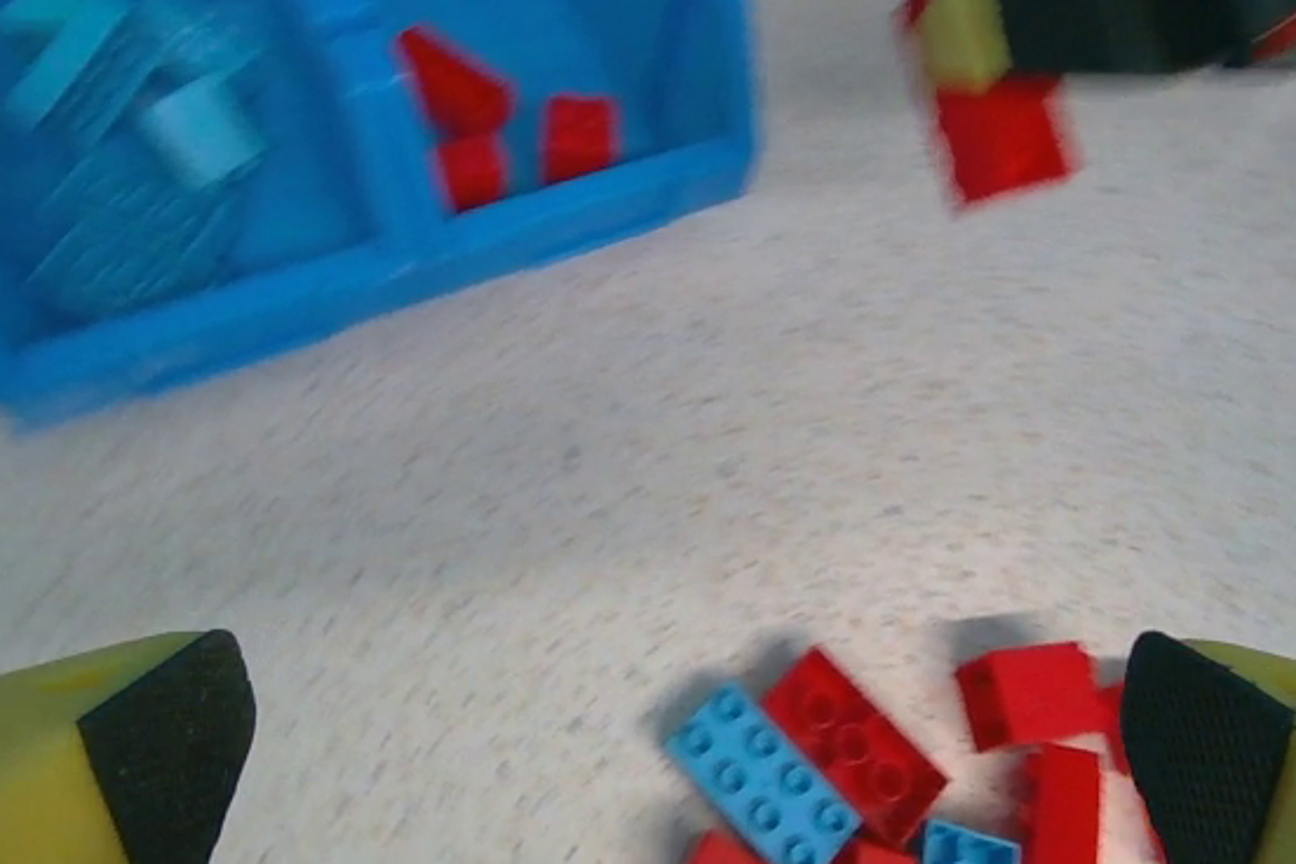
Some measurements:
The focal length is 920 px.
From one end to the other, the light blue lego at column 771, row 794 is roughly 62 millimetres.
To fit around the light blue lego at column 771, row 794, the fingers should spread 32 millimetres.
